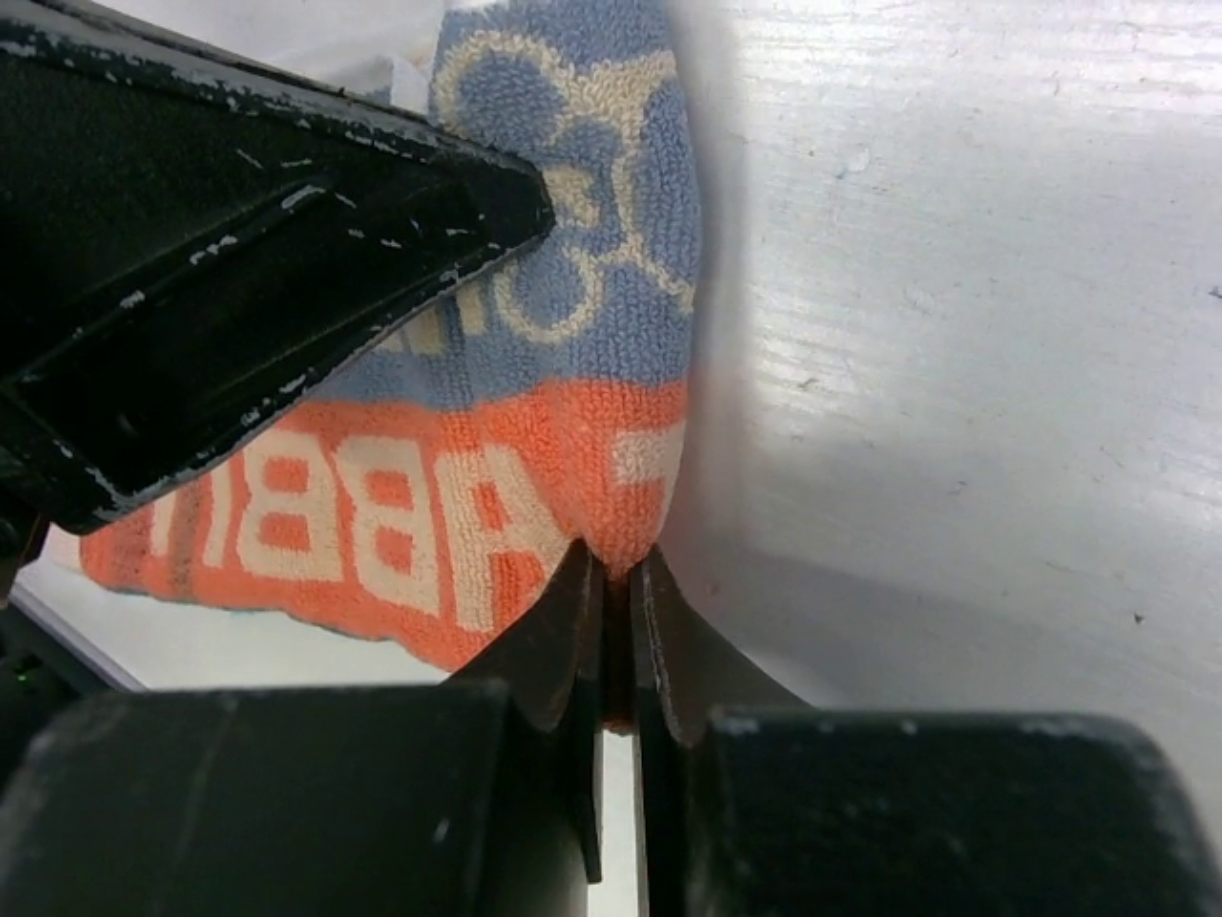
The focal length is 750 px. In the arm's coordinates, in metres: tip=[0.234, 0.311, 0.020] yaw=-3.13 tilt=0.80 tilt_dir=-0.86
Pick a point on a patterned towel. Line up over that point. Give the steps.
Patterned towel: pixel (413, 505)
Going straight down, the gripper lands at: (649, 542)
Error right in the picture ≈ -0.049 m
Error up in the picture ≈ 0.005 m
Picture right, in the arm's axes = (cos(yaw), sin(yaw)) = (cos(-3.13), sin(-3.13)) = (-1.000, -0.012)
Picture up, in the arm's axes = (-sin(yaw), cos(yaw)) = (0.012, -1.000)
Move = error right · picture right + error up · picture up = -0.049 · (-1.000, -0.012) + 0.005 · (0.012, -1.000) = (0.049, -0.004) m
New position = tip + move = (0.234, 0.311) + (0.049, -0.004) = (0.283, 0.307) m
Length of the move = √(0.049² + (-0.004)²) = 0.049 m
Lined up before the move (within 0.02 m)? 0.049 ≥ 0.02, so no
